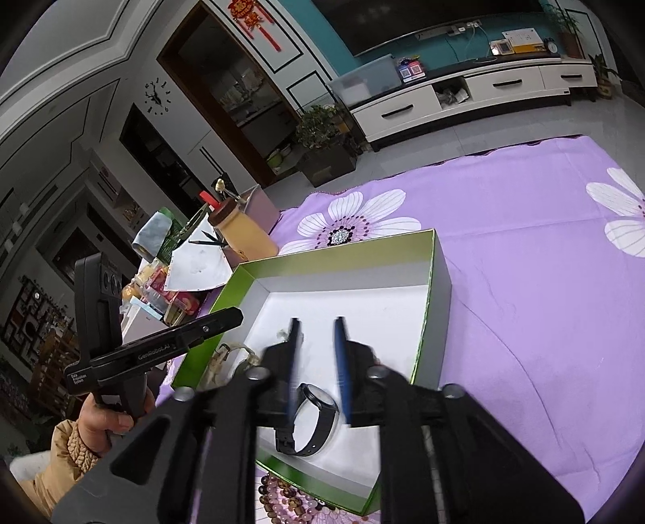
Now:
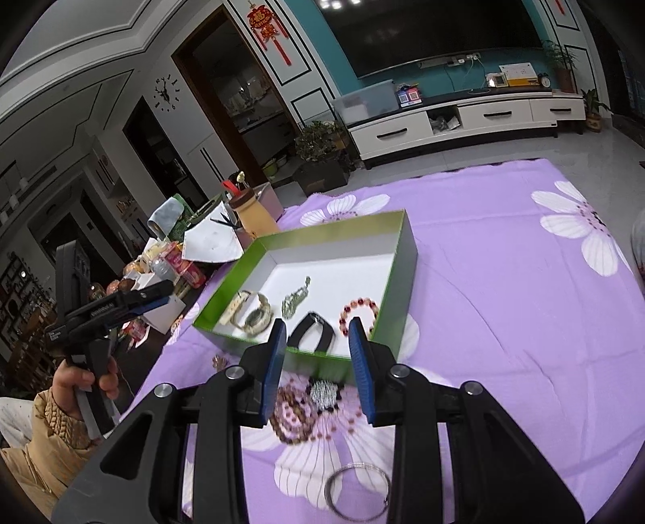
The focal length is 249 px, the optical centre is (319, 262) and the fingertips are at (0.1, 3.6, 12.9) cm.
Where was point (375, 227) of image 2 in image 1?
[392, 253]
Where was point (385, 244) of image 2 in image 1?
[406, 274]
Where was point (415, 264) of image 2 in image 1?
[448, 306]
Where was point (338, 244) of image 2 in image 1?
[342, 273]
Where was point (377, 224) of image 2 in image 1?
[395, 249]
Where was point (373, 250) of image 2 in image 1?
[390, 280]
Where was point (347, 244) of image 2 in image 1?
[353, 273]
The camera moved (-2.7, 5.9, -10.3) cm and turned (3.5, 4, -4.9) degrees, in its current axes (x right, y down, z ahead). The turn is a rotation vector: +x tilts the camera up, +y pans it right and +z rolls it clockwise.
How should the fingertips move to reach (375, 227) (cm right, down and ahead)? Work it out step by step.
In image 1: (392, 253)
Lens distortion: small
With the camera's turn undone = (392, 253) rotated by (-3.5, -4, 4.9) degrees = (373, 274)
Disparity in y = 274 - 227 = 47 px
Pixels from centre = 274 - 262 = 12 px
Depth = (focal length · move down - pixels from centre · move ahead) / disparity = (249 · 5.9 - 12 · (-10.3)) / 47 = (1469.1 - (-123.6)) / 47 = 1592.7 / 47 = 33.9 cm
Right of the camera ≈ 7.8 cm
Down from the camera ≈ -4.8 cm
From the fingertips = (right, down, depth) - fingertips = (7.8, -4.8, 33.9) - (0.1, 3.6, 12.9) = (7.7, -8.4, 21.0) cm
Between the fingers? no
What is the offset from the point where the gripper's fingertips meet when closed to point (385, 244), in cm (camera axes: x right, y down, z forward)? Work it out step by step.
In image 1: (406, 274)
Lens distortion: small
With the camera's turn undone = (406, 274) rotated by (-3.5, -4, 4.9) degrees = (385, 295)
Disparity in y = 295 - 244 = 51 px
Pixels from centre = 295 - 262 = 33 px
Depth = (focal length · move down - pixels from centre · move ahead) / disparity = (249 · 5.9 - 33 · (-10.3)) / 51 = (1469.1 - (-339.9)) / 51 = 1809 / 51 = 35.5 cm
Right of the camera ≈ 9.7 cm
Down from the camera ≈ -2.6 cm
From the fingertips = (right, down, depth) - fingertips = (9.7, -2.6, 35.5) - (0.1, 3.6, 12.9) = (9.6, -6.2, 22.6) cm
Between the fingers? no
